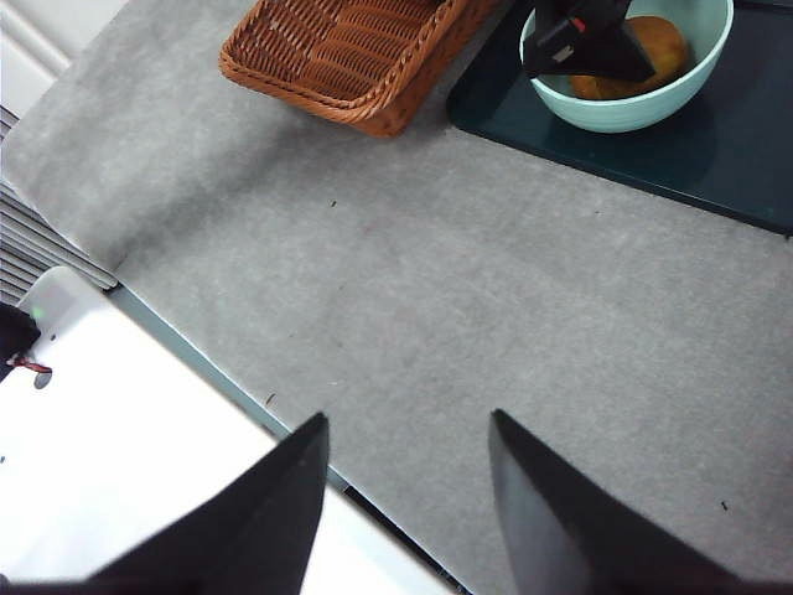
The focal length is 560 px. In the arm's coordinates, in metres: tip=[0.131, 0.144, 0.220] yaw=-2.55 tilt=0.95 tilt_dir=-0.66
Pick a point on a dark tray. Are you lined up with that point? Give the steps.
Dark tray: at (720, 158)
Going straight down, the gripper lands at: (563, 533)
Error right in the image ≈ 0.119 m
Error up in the image ≈ 0.203 m
Image right, in the arm's axes = (cos(yaw), sin(yaw)) = (cos(-2.55), sin(-2.55)) = (-0.830, -0.558)
Image up, in the arm's axes = (-sin(yaw), cos(yaw)) = (0.558, -0.830)
Move = error right × image right + error up × image up = 0.119 × (-0.830, -0.558) + 0.203 × (0.558, -0.830) = (0.015, -0.235) m
New position = tip + move = (0.131, 0.144) + (0.015, -0.235) = (0.146, -0.091) m
Distance to move = √(0.015² + (-0.235)²) = 0.235 m
Lined up (within 0.02 m)? 0.235 ≥ 0.02, so no
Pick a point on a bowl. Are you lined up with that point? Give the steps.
Bowl: at (703, 21)
Going straight down, the gripper lands at: (563, 533)
Error right in the image ≈ 0.126 m
Error up in the image ≈ 0.275 m
Image right, in the arm's axes = (cos(yaw), sin(yaw)) = (cos(-2.55), sin(-2.55)) = (-0.830, -0.558)
Image up, in the arm's axes = (-sin(yaw), cos(yaw)) = (0.558, -0.830)
Move = error right × image right + error up × image up = 0.126 × (-0.830, -0.558) + 0.275 × (0.558, -0.830) = (0.049, -0.299) m
New position = tip + move = (0.131, 0.144) + (0.049, -0.299) = (0.180, -0.155) m
Distance to move = √(0.049² + (-0.299)²) = 0.303 m
Lined up (within 0.02 m)? 0.303 ≥ 0.02, so no
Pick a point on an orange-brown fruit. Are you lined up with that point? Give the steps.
Orange-brown fruit: at (659, 36)
Going straight down, the gripper lands at: (563, 533)
Error right in the image ≈ 0.099 m
Error up in the image ≈ 0.266 m
Image right, in the arm's axes = (cos(yaw), sin(yaw)) = (cos(-2.55), sin(-2.55)) = (-0.830, -0.558)
Image up, in the arm's axes = (-sin(yaw), cos(yaw)) = (0.558, -0.830)
Move = error right × image right + error up × image up = 0.099 × (-0.830, -0.558) + 0.266 × (0.558, -0.830) = (0.066, -0.276) m
New position = tip + move = (0.131, 0.144) + (0.066, -0.276) = (0.197, -0.132) m
Distance to move = √(0.066² + (-0.276)²) = 0.284 m
Lined up (within 0.02 m)? 0.284 ≥ 0.02, so no
